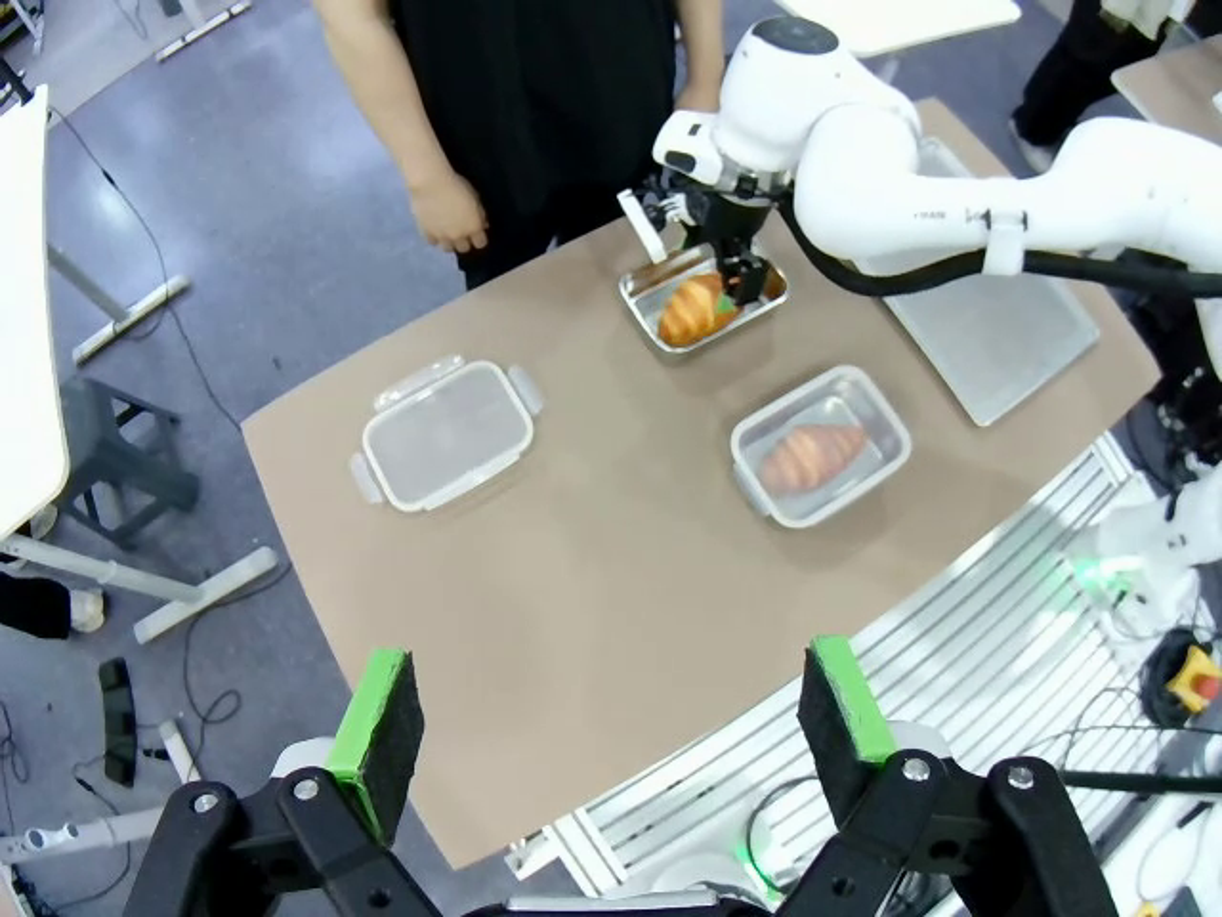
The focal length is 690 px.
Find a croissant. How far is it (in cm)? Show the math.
Position in the image: (812, 453)
Edge pixels: (794, 430), (827, 480)
Size in pixels = √((827 - 794)² + (480 - 430)²) = 60 px
Physical size ≈ 6.7 cm
Depth = focal length × physical size / size in pixels = 690 × 6.7 / 60 = 77.0 cm
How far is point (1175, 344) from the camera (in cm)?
176.2
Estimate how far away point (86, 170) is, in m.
2.06
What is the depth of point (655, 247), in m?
0.63
